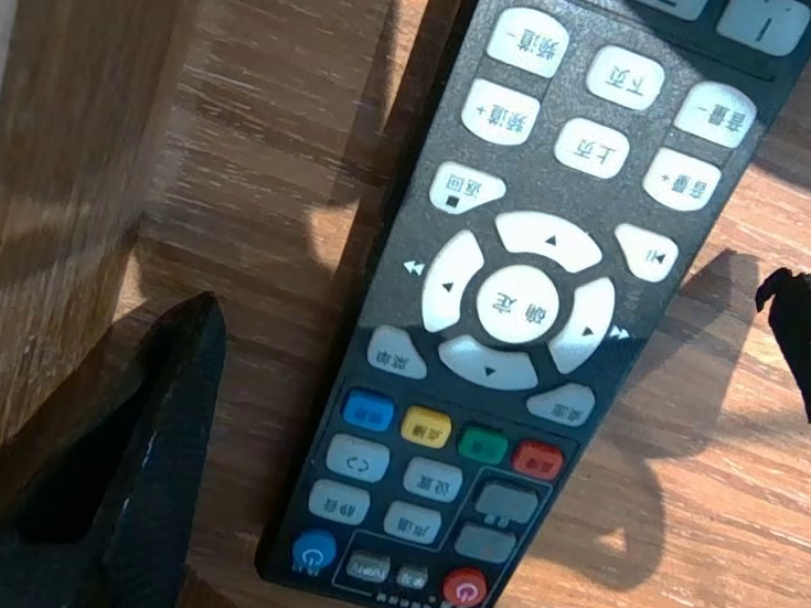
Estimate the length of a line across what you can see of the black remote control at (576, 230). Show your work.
Actual span: about 4.8 cm
Endpoints: (421, 143), (676, 287)
Apparent span = sqrt((676 - 421)^2 + (287 - 143)^2) = 293 px
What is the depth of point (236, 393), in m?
0.140
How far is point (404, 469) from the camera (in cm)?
13.0
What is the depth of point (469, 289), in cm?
11.6
